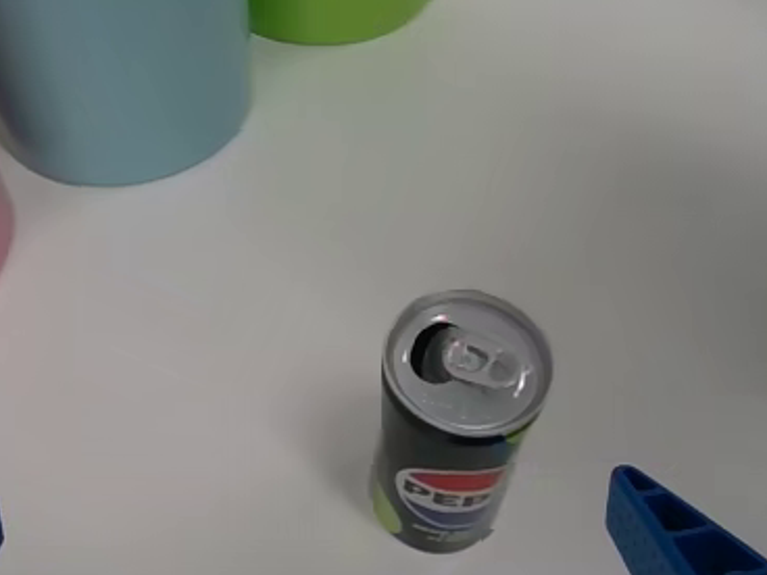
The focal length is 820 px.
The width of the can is 44 millimeters.
